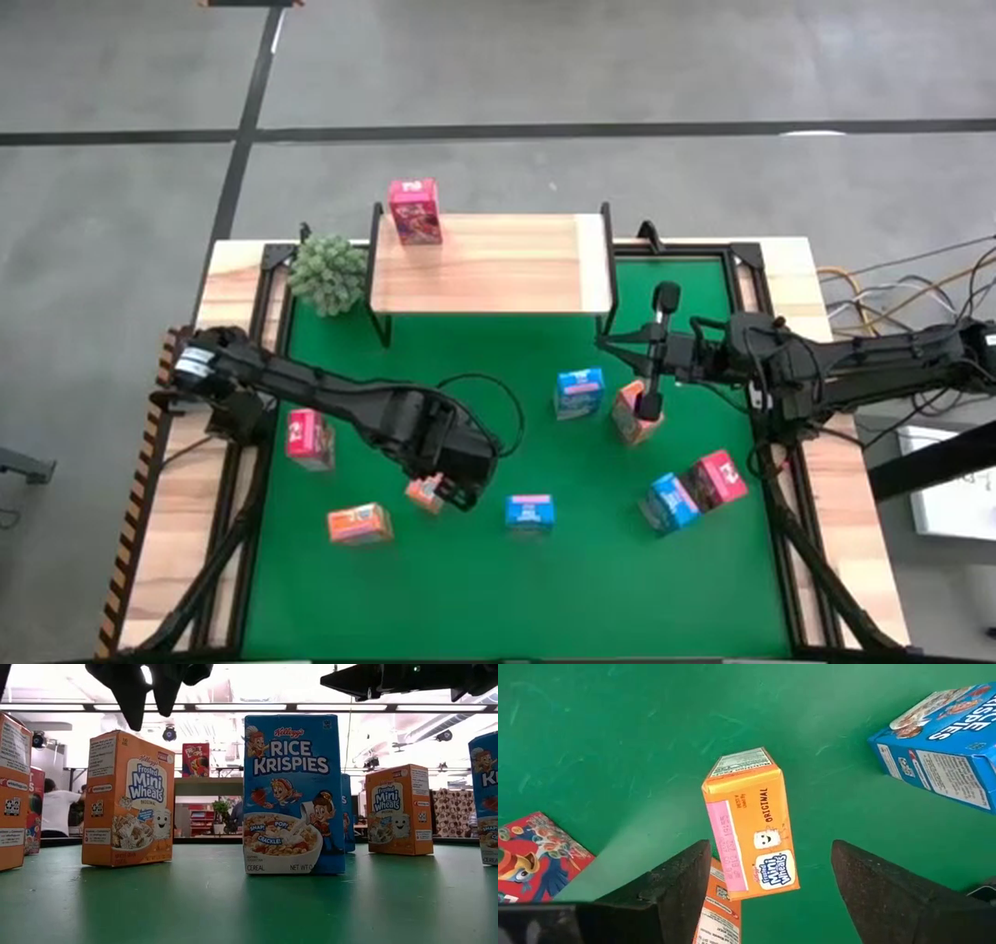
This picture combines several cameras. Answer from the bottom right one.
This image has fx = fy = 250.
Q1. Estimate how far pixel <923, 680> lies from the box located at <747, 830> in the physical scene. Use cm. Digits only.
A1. 22.1

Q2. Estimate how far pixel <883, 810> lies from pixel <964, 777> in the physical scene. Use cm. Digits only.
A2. 12.3

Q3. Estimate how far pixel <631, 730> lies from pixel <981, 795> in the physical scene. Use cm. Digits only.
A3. 26.4

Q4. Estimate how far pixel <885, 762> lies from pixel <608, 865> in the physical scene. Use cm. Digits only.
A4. 30.2

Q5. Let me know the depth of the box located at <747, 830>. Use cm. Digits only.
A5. 13.3

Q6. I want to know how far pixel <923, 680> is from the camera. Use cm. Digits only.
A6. 22.4

